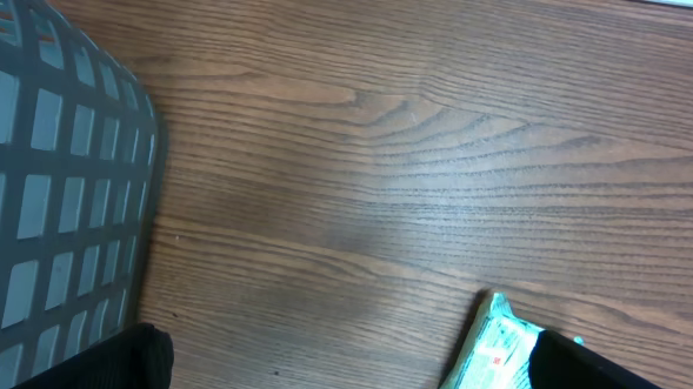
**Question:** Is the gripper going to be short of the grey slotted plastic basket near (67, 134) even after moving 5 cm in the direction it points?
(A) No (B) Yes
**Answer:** B

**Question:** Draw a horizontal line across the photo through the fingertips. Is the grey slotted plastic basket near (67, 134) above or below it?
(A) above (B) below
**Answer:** A

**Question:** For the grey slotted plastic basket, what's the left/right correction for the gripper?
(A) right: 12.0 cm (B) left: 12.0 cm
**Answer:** B

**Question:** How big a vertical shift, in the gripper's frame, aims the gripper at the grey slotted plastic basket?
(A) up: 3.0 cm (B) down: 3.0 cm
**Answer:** A

